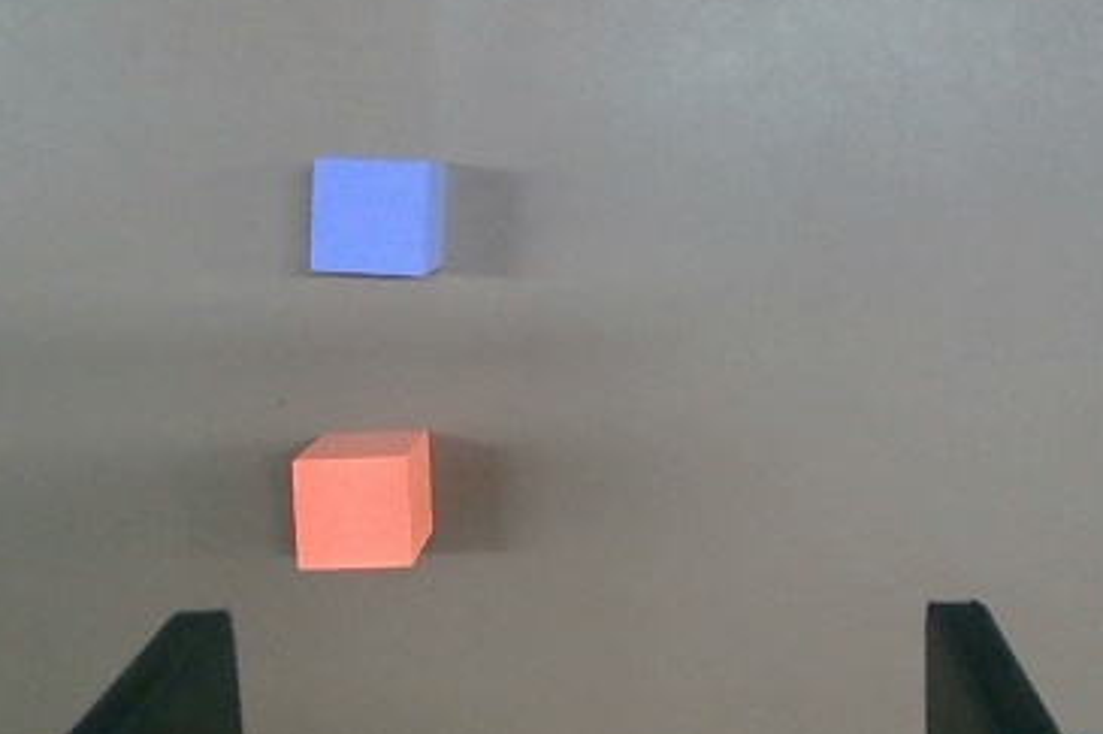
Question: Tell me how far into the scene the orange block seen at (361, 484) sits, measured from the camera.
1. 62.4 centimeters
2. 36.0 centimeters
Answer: 1.

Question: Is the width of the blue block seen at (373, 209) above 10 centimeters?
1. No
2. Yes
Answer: 1.

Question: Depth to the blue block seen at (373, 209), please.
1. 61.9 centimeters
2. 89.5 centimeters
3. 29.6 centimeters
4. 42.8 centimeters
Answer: 1.

